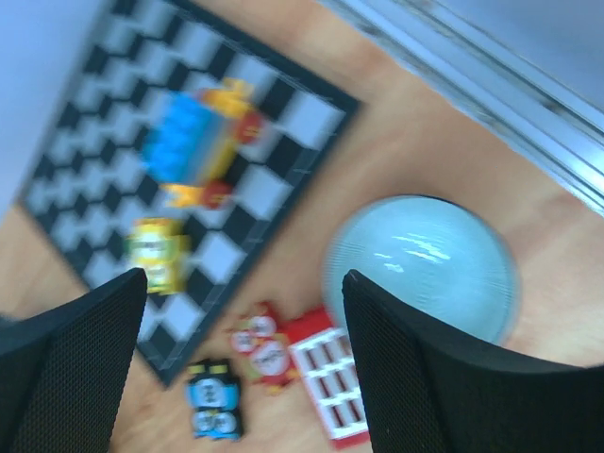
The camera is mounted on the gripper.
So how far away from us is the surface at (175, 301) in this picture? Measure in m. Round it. 0.38 m
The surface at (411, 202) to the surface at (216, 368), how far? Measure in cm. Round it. 23 cm
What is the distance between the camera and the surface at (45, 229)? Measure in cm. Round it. 45 cm
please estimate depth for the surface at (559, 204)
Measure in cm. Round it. 28 cm
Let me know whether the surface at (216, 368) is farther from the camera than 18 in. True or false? False
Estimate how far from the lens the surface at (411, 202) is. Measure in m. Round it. 0.26 m
